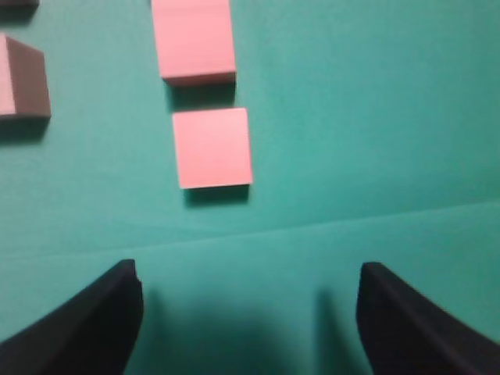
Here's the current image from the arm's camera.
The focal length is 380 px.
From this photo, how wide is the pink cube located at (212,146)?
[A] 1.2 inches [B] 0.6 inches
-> [A] 1.2 inches
